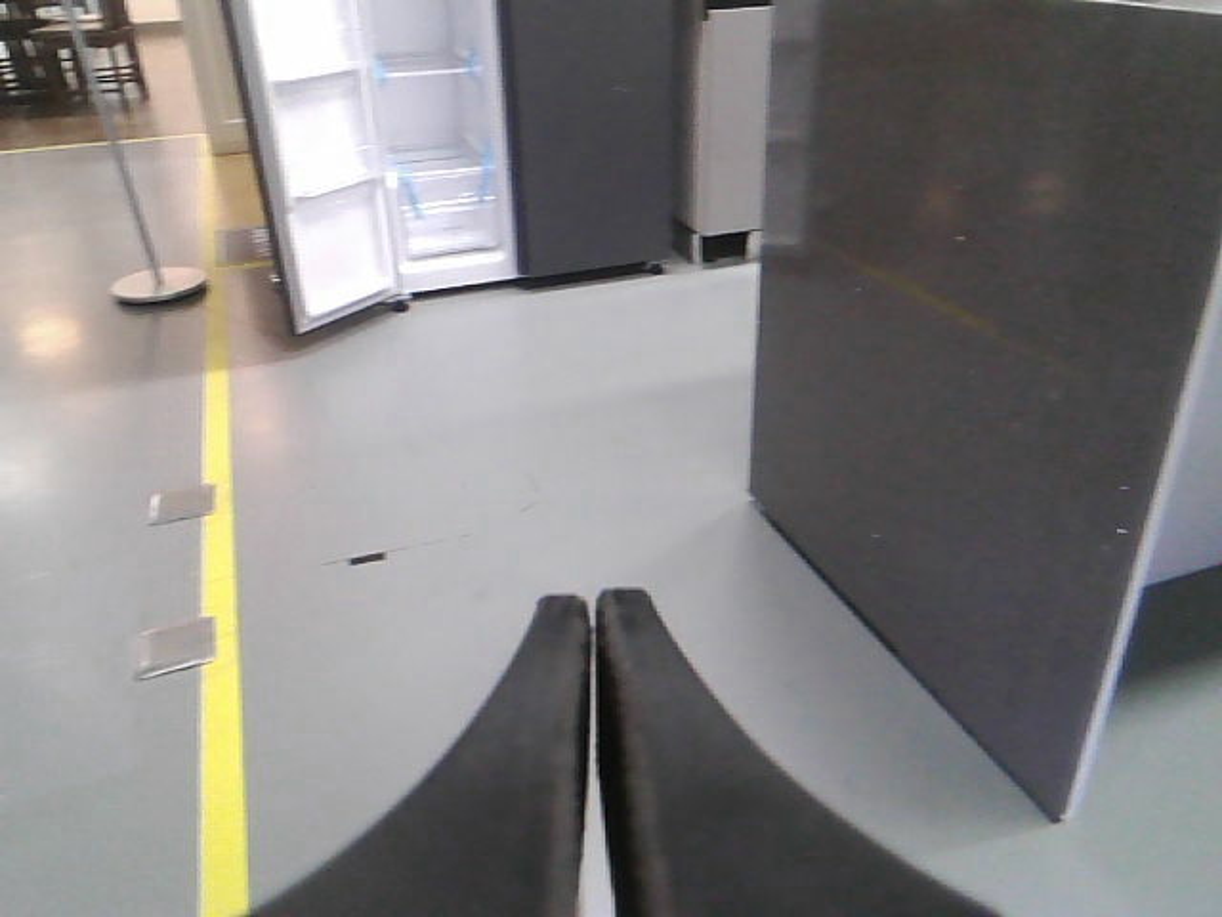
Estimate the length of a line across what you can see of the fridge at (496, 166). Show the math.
True size ≈ 116.4 cm
Edge pixels: (256, 166), (669, 166)
Size in the image = 669 − 256 = 413 px
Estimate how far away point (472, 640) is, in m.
1.458
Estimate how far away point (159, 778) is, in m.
1.251
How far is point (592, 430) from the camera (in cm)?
203.3
